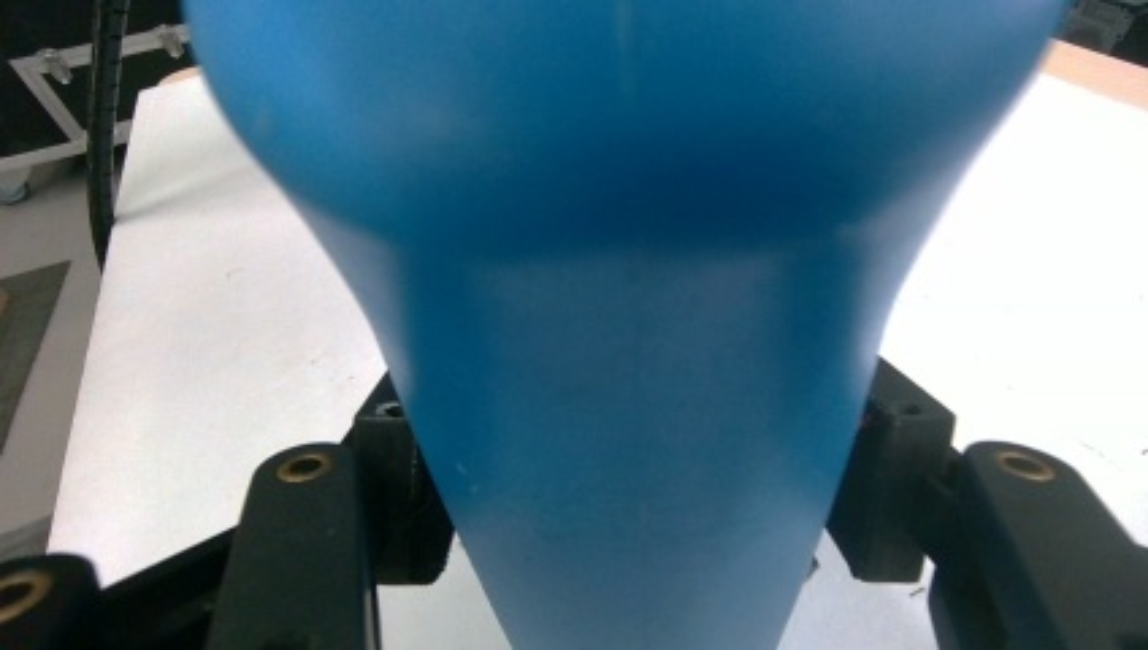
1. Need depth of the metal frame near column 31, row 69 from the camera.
1.466 m
